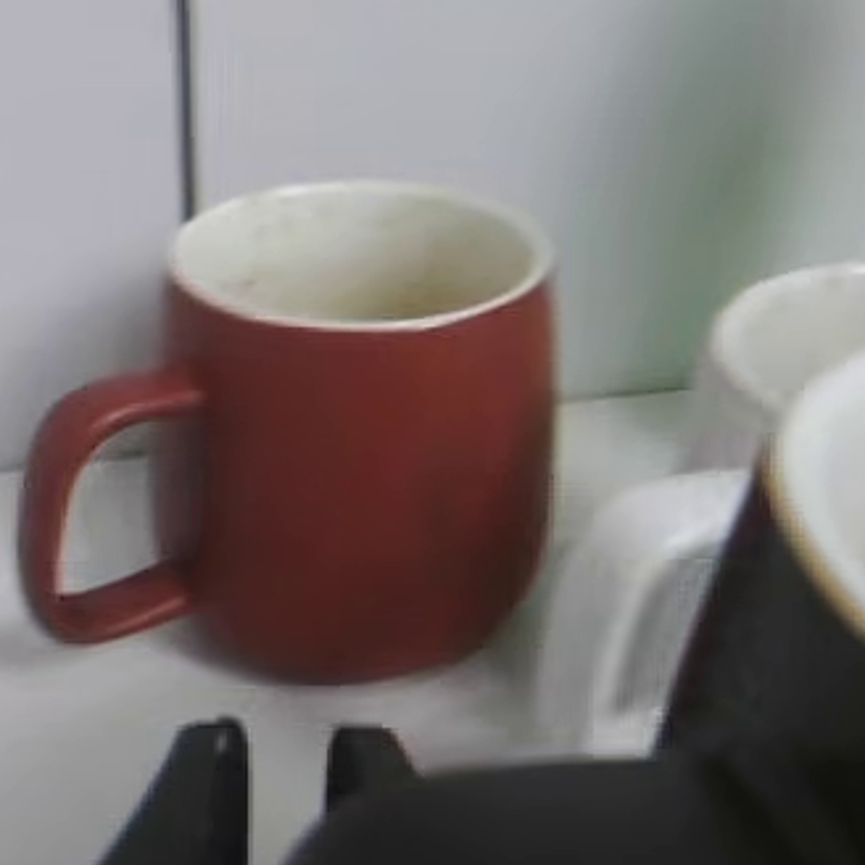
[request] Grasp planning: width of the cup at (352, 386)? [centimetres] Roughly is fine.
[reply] Close to 10 centimetres.
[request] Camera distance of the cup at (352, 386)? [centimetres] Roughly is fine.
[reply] About 23 centimetres.
